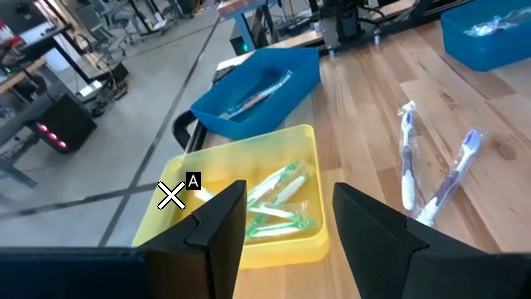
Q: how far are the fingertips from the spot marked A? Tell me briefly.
About 380 mm from the spot marked A.
